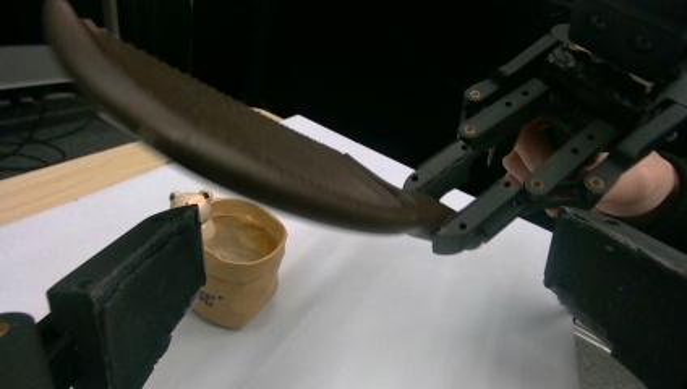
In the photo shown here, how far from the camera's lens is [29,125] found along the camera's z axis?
1526 mm

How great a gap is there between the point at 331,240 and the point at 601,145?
290 millimetres

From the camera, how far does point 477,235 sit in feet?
0.49

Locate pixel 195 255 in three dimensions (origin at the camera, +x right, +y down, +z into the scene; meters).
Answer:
(-0.035, 0.014, 0.083)

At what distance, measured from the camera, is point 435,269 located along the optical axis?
40.2cm

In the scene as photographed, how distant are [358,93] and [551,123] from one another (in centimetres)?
132.1

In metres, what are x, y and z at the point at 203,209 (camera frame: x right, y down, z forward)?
(-0.098, 0.011, 0.245)

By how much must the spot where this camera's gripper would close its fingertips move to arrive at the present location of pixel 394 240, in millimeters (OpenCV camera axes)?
(52, 48, 314)

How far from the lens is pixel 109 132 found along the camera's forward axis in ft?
5.39

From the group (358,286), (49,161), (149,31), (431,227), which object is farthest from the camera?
(149,31)

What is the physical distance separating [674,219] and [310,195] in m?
0.24

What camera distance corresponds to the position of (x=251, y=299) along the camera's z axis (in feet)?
0.88

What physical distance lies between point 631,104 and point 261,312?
0.929 feet

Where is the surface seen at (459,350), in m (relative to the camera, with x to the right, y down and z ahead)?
(0.106, 0.143, 0.321)

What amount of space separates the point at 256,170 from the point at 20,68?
177.1 centimetres

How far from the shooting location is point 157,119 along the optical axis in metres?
0.06

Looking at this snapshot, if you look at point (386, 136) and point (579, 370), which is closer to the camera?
point (579, 370)

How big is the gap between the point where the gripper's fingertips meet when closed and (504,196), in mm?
65

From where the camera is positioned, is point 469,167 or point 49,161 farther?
point 49,161

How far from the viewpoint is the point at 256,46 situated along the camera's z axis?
4.738 feet

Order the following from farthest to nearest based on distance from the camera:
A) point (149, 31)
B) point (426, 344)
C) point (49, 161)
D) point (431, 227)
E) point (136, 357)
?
point (149, 31)
point (49, 161)
point (426, 344)
point (431, 227)
point (136, 357)

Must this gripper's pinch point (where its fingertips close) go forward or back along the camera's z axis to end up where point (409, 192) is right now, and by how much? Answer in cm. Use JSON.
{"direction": "forward", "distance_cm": 3.3}

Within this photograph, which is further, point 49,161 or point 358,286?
point 49,161

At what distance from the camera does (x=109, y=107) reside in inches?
2.40

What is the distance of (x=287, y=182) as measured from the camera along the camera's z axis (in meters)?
0.08

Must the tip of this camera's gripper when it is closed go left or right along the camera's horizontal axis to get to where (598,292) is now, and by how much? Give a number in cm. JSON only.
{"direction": "right", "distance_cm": 4.5}

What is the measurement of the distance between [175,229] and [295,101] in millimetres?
1616
